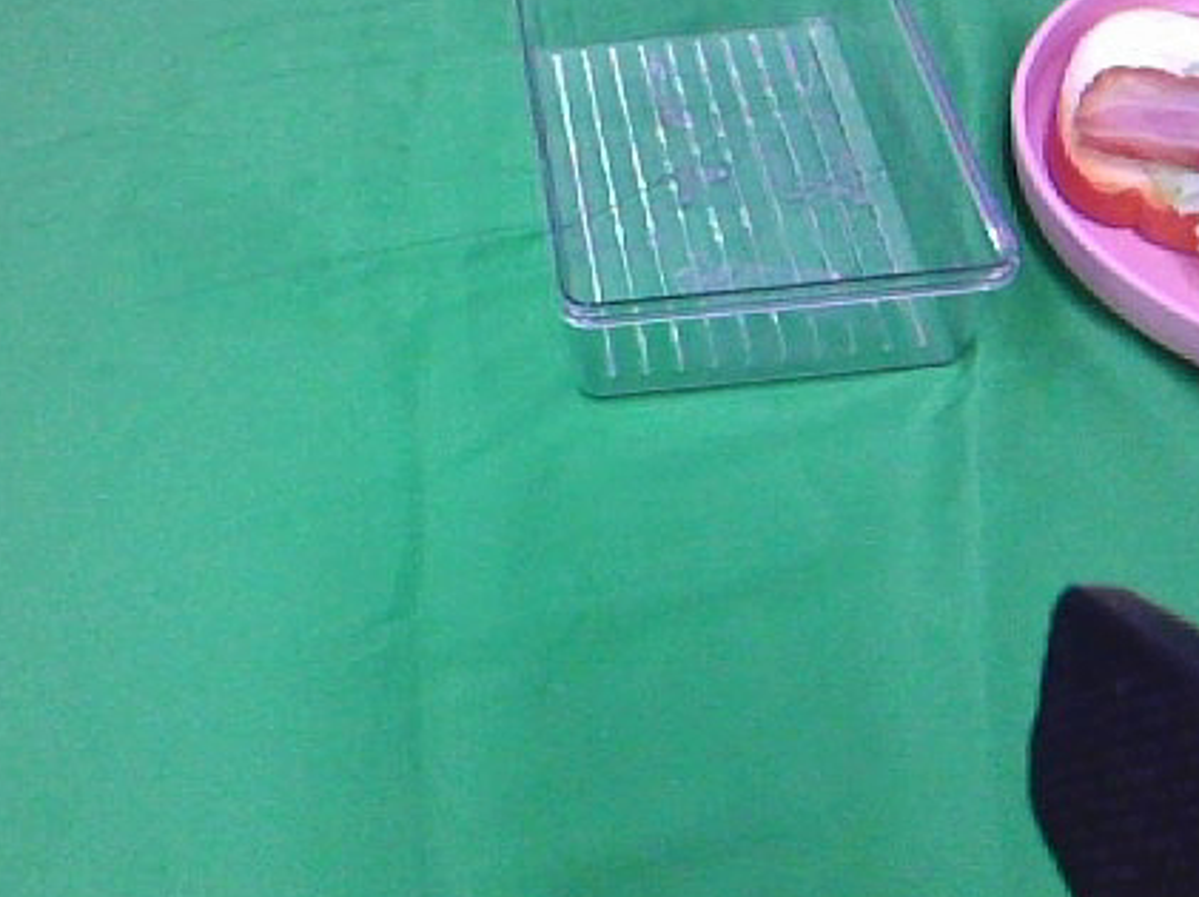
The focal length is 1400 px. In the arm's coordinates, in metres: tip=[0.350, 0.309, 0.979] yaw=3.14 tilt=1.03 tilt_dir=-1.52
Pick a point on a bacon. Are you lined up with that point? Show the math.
Bacon: pixel (1140, 115)
Spot straight below the gripper: below the image
Error right in the image ≈ 0.205 m
Error up in the image ≈ 0.286 m
Image right, in the arm's axes = (cos(yaw), sin(yaw)) = (cos(3.14), sin(3.14)) = (-1.000, 0.002)
Image up, in the arm's axes = (-sin(yaw), cos(yaw)) = (-0.002, -1.000)
Move = error right × image right + error up × image up = 0.205 × (-1.000, 0.002) + 0.286 × (-0.002, -1.000) = (-0.206, -0.286) m
Target = tip + move = (0.350, 0.309) + (-0.206, -0.286) = (0.144, 0.023) m
Length of the move = √((-0.206)² + (-0.286)²) = 0.352 m
Lined up (within 0.02 m)? 0.352 ≥ 0.02, so no
